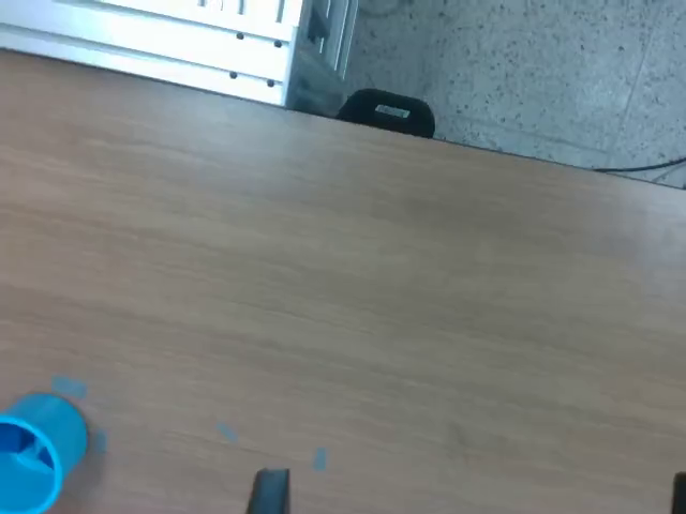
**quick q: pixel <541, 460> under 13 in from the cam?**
No.

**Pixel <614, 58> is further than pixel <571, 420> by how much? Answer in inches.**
23.6 in.

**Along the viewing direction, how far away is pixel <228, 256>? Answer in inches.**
23.6 in.

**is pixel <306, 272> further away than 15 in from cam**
Yes.

